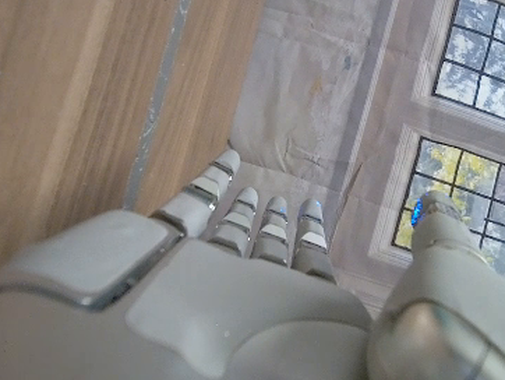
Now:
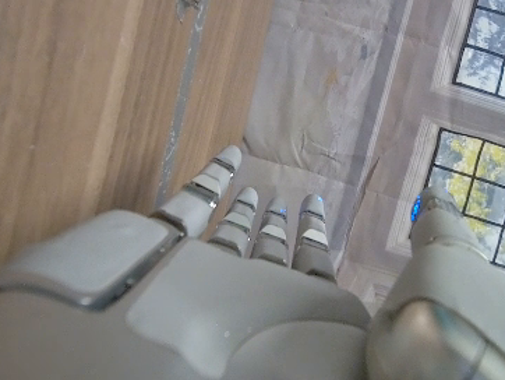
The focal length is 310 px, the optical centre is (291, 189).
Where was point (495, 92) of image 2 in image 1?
[473, 105]
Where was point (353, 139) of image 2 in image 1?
[337, 145]
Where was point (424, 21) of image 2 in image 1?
[405, 36]
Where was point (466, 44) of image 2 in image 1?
[444, 58]
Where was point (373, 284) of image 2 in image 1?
[355, 290]
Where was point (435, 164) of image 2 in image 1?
[416, 171]
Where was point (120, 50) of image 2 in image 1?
[100, 5]
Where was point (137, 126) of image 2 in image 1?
[114, 90]
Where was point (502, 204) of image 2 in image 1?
[482, 213]
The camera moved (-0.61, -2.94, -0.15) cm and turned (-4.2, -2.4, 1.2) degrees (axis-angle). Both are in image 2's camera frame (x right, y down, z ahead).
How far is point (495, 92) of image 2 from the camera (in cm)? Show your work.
In image 1: (473, 105)
Lens distortion: small, but non-square pixels can throw off triangulation
Estimated depth ≈ 47.2 cm
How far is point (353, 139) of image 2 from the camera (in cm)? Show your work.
In image 1: (337, 145)
Lens distortion: small
Without the rotation = (337, 145) rotated by (4.2, 2.4, -1.2) degrees = (350, 120)
Parallax in y = 120 - 139 = -19 px
Pixels from centre = 120 - 189 = -69 px
Depth = (focal length × move down - pixels from centre × move ahead) / parallax = (310 × (-2.94) - (-69) × (-0.15)) / (-19) = (-911.4 - 10.35) / (-19) = -921.75 / (-19) = 48.5 cm
